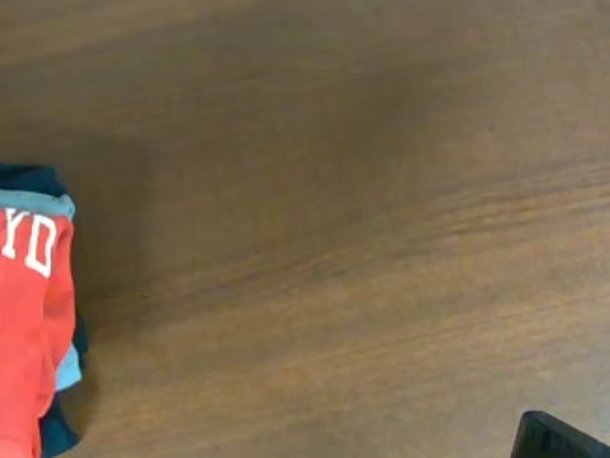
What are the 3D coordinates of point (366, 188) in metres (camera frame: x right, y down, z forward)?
(0.049, -0.033, 0.519)

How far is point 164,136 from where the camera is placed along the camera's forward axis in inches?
20.70

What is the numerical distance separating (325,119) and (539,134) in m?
0.178

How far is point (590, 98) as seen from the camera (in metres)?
0.552

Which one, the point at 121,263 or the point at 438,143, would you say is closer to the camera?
the point at 121,263

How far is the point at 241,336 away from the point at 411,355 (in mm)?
131

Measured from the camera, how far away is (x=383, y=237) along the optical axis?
0.507 metres

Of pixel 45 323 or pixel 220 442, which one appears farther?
pixel 220 442

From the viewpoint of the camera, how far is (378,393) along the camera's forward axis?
0.470 m

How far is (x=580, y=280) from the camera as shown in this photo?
0.504 meters

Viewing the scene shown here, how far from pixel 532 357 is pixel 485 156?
0.544ft

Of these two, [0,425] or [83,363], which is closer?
[0,425]

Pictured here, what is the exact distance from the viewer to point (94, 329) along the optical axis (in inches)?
18.61

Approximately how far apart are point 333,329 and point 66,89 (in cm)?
32.1

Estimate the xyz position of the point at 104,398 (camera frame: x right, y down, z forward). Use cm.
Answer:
(-15.6, 13.2, 45.7)

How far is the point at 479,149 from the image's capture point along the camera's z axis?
0.535 m

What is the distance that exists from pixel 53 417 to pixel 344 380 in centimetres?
22.1

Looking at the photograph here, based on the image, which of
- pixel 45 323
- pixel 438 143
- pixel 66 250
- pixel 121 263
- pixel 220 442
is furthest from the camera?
pixel 438 143

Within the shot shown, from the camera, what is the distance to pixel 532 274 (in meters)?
0.504

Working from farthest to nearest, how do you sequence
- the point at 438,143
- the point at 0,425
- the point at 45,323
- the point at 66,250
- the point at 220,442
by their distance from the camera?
the point at 438,143 → the point at 220,442 → the point at 66,250 → the point at 45,323 → the point at 0,425

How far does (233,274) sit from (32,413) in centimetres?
18.8

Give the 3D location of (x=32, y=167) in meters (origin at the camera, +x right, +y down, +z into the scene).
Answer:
(-0.237, -0.053, 0.504)

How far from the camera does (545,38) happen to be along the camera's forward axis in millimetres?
569
